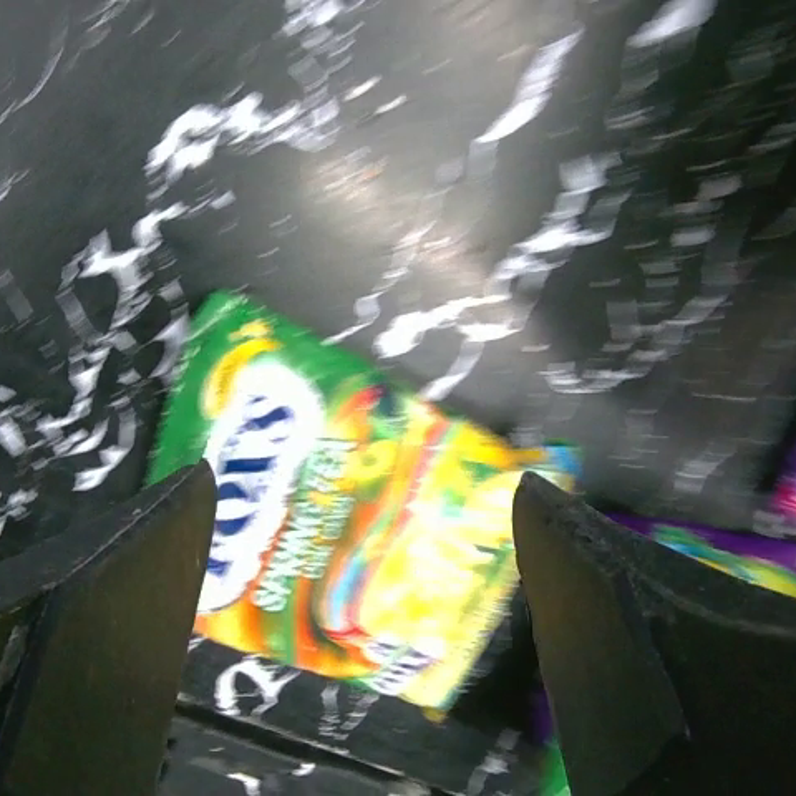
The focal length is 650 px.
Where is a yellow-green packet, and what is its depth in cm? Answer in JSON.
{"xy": [347, 531], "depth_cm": 23.8}
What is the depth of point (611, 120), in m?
0.251
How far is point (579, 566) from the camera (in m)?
0.100
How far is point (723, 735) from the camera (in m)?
0.061
